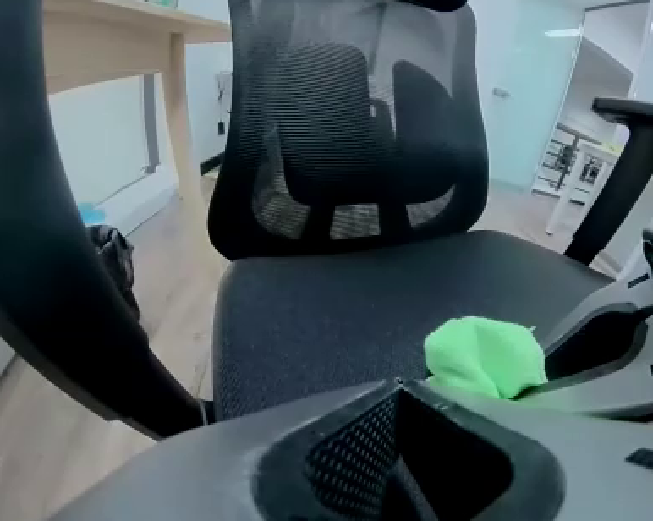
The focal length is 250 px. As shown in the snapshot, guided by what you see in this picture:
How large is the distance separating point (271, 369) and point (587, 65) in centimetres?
383.4

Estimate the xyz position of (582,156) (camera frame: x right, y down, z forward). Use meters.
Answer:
(1.727, -0.764, 1.124)

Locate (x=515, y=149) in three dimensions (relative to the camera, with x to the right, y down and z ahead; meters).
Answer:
(1.953, -1.234, 2.105)

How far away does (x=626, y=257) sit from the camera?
102.7 centimetres

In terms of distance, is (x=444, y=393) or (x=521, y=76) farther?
(x=521, y=76)

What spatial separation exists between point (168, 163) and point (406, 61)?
5.881ft

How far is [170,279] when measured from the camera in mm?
953

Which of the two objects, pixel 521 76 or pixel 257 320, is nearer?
pixel 257 320

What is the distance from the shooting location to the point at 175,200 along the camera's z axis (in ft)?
5.115

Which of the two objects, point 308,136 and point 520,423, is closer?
point 520,423

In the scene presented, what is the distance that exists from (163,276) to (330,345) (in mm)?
1011

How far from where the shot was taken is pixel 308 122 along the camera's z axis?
316mm

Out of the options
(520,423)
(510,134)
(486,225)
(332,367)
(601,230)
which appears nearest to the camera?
(520,423)

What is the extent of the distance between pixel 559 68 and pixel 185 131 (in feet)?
10.740

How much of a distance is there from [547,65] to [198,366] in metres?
3.475

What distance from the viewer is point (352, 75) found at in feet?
1.069

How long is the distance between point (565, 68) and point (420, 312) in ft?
10.984

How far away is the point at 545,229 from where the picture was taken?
156.3 cm

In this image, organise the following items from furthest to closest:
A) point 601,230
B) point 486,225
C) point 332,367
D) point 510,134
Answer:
point 510,134
point 486,225
point 601,230
point 332,367

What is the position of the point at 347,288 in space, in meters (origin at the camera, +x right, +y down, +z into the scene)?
(0.020, 0.028, 0.254)

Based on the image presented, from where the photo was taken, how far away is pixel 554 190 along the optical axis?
2.413 metres

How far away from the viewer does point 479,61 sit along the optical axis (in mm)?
1736

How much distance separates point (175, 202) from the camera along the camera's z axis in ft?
5.056
